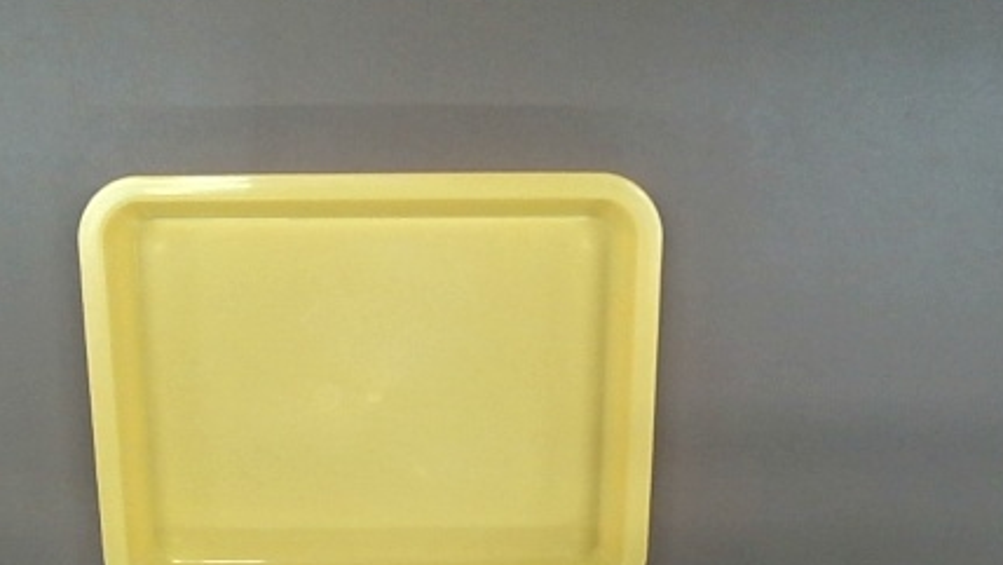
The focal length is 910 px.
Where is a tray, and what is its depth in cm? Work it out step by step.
Pixel: (371, 385)
Opposite edges: (91, 397), (651, 391)
Span in pixels = √((651 − 91)² + (397 − 391)²) = 560 px
True span ≈ 33.0 cm
Distance from the camera = focal length × true span / span in pixels = 910 × 33.0 / 560 = 53.6 cm
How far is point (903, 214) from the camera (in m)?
0.539
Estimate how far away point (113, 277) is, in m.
0.528
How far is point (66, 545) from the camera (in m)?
0.582
